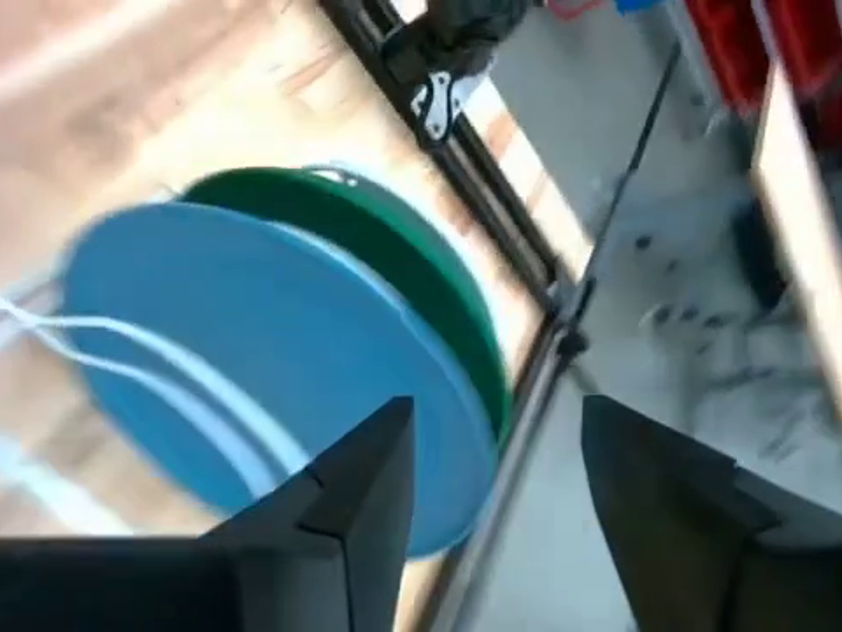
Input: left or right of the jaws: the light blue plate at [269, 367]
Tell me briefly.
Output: left
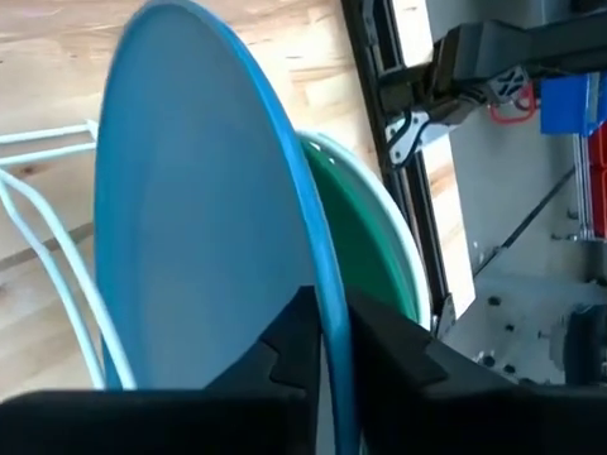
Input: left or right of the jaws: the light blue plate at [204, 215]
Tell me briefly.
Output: left
